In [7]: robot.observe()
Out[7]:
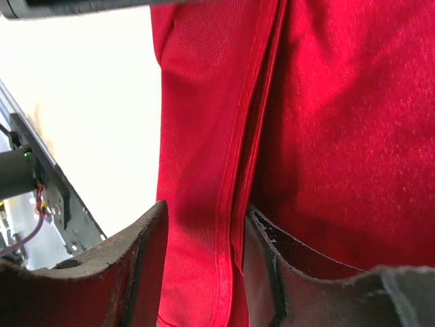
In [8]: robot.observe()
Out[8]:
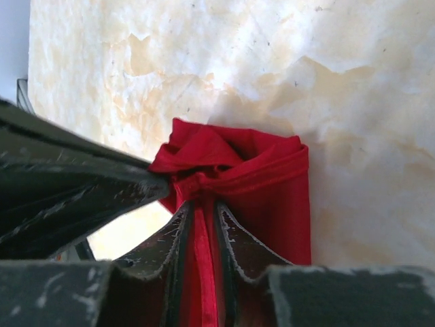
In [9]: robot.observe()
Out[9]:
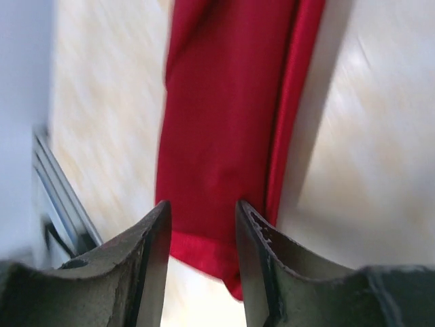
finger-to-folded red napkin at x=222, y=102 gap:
2.1 inches
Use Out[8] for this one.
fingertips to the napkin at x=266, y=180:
1.7 inches
